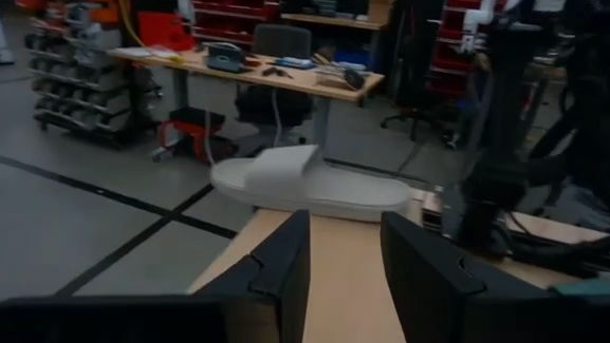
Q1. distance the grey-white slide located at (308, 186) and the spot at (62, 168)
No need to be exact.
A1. About 9 feet, straight-line.

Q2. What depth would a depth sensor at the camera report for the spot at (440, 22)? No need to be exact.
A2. 13 feet from the camera.

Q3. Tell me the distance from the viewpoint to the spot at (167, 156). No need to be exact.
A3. About 9 feet.

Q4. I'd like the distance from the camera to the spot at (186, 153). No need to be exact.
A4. About 9 feet.

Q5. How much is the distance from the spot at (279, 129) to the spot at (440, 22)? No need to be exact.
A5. 9 feet or so.

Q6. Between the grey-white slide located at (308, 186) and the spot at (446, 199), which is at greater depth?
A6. The farther one is the spot at (446, 199).

